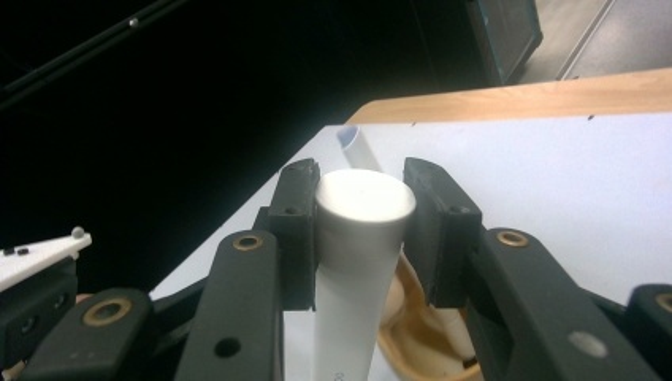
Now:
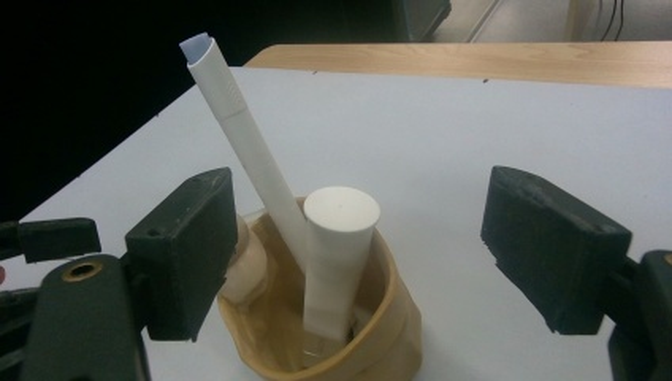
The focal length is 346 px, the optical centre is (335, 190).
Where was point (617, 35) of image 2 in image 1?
out of view
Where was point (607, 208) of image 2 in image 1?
out of view
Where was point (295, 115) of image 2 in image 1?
[399, 164]
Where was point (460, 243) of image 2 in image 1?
[579, 280]
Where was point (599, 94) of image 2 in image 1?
out of view
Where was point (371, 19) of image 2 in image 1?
[457, 61]
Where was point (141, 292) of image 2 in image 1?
on the gripper
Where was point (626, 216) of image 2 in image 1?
out of view
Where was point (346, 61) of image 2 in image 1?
[441, 110]
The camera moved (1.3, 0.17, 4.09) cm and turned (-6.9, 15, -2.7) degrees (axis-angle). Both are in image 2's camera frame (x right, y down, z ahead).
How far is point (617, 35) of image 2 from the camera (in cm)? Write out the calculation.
Same point in image 1: out of view, so can't triangulate
Depth by eye ≈ 133.1 cm
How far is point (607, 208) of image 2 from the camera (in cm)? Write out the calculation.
Same point in image 1: out of view, so can't triangulate
Depth by eye ≈ 18.9 cm
